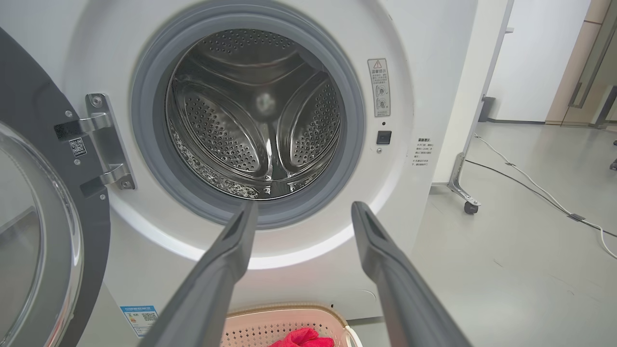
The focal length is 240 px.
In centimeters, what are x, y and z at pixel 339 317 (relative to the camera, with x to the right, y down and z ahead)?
(5.8, 24.6, 43.4)

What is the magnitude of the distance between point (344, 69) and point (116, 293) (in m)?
0.52

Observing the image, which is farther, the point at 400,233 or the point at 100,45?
the point at 400,233

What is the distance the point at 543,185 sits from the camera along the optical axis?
126.3 cm

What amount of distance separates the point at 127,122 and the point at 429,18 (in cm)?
38.5

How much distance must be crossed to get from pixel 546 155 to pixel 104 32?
2562mm

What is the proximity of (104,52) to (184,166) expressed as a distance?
17.0 centimetres

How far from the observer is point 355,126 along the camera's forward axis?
30.8 cm

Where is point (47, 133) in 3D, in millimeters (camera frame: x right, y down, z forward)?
(-265, -53, 225)

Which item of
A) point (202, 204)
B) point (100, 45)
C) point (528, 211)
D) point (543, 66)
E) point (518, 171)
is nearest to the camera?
point (100, 45)

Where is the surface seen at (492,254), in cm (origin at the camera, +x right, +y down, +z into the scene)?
(63.5, 23.9, 79.1)

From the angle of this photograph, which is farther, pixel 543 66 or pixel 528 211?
pixel 543 66

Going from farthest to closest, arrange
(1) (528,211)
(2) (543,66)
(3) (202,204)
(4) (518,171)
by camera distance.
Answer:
(2) (543,66), (4) (518,171), (1) (528,211), (3) (202,204)

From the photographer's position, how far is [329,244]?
400 mm

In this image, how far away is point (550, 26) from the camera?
226.9 centimetres

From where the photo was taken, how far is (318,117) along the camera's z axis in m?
0.64

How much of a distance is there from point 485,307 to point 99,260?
84.0 centimetres

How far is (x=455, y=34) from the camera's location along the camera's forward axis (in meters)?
0.26

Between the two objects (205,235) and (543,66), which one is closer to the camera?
(205,235)

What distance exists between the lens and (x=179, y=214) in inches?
14.01

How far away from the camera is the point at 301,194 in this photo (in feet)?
1.20

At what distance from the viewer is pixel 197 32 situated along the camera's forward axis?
0.27 metres

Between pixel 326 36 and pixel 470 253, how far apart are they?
33.64 inches
